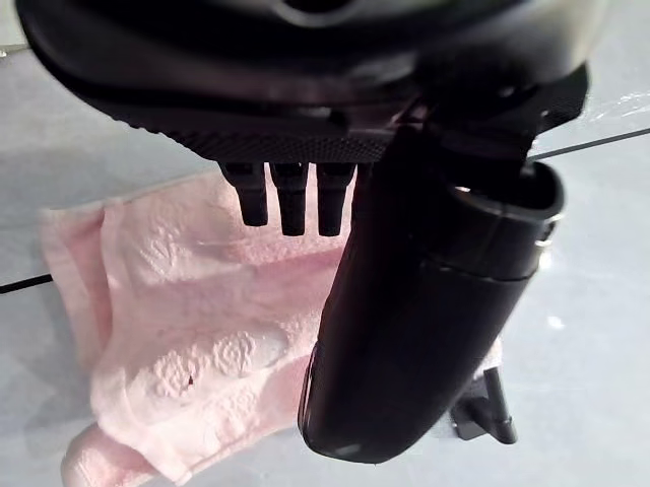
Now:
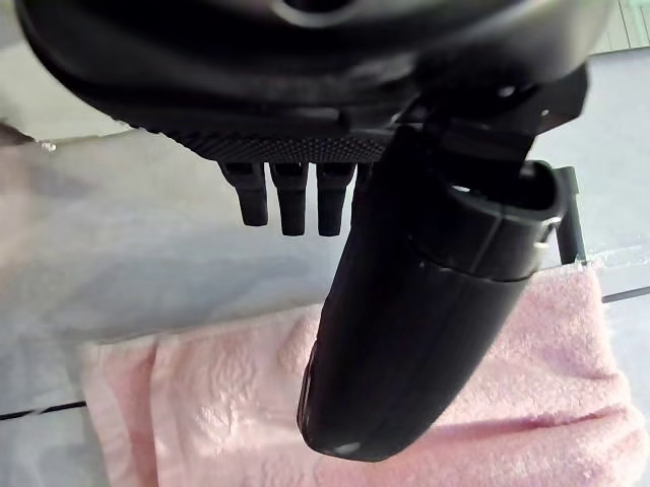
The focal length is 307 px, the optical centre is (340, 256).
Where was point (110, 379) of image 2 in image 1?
[66, 250]
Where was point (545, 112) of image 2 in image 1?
on the gripper
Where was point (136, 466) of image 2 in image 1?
[95, 320]
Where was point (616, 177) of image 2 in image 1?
hidden
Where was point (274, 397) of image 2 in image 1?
[203, 227]
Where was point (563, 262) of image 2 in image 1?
hidden
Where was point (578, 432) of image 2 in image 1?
hidden
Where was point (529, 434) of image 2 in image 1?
hidden
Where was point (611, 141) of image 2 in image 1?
hidden
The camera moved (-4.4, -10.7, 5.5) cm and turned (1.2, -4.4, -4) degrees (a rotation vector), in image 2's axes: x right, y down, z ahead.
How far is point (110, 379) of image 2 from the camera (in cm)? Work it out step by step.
Match in image 1: (66, 250)
Lens distortion: small
Without the rotation = (66, 250) rotated by (-1.2, 4.4, 4) degrees = (107, 239)
Shift in y = 239 - 379 = -140 px
Pixels from centre = 239 - 256 = -17 px
Depth = (focal length * move down - pixels from centre * move ahead) / shift = (307 * (-10.7) - (-17) * 5.5) / (-140) = (-3284.9 - (-93.5)) / (-140) = -3191.4 / (-140) = 22.8 cm
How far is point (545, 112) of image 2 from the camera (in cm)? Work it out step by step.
Match in image 1: it moves with the camera, so can't triangulate
Depth ≈ 4.9 cm
